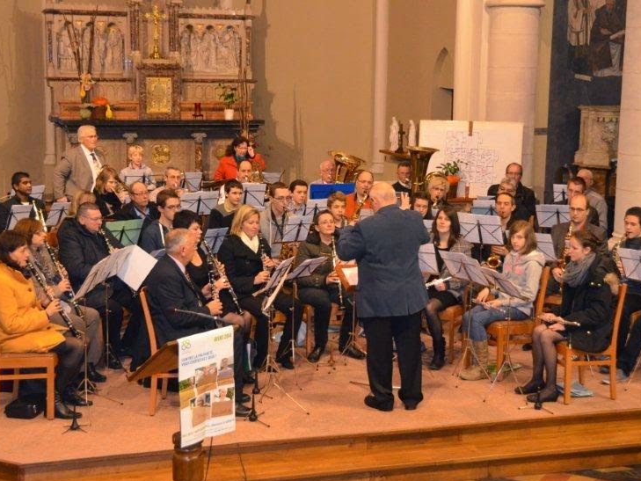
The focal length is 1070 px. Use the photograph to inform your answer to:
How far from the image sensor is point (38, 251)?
27.0 feet

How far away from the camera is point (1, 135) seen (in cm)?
1635

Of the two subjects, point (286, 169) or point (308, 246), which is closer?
point (308, 246)

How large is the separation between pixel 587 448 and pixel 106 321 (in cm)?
374

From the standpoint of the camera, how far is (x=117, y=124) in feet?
49.9

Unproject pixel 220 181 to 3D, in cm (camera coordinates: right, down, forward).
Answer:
(-119, -70, 1266)

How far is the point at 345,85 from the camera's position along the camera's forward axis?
17951 millimetres

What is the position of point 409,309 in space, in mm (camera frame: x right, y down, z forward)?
(639, 500, 7698)

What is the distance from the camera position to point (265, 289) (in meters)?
8.08

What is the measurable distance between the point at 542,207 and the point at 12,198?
17.5ft

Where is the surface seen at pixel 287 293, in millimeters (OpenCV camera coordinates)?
(-274, 445, 9026)

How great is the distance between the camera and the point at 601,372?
892 centimetres

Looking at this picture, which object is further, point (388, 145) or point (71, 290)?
point (388, 145)

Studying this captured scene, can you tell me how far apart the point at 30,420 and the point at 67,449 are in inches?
27.7

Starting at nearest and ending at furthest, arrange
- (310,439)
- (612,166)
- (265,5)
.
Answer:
(310,439) → (612,166) → (265,5)

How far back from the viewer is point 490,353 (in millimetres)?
9524

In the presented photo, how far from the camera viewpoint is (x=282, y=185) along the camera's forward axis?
984 centimetres

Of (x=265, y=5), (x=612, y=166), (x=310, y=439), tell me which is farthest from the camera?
(x=265, y=5)

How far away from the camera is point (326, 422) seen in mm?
7582

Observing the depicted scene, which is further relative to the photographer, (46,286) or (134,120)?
(134,120)

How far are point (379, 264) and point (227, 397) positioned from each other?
240cm

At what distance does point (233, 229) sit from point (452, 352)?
2182 millimetres

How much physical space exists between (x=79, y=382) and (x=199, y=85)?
8616mm
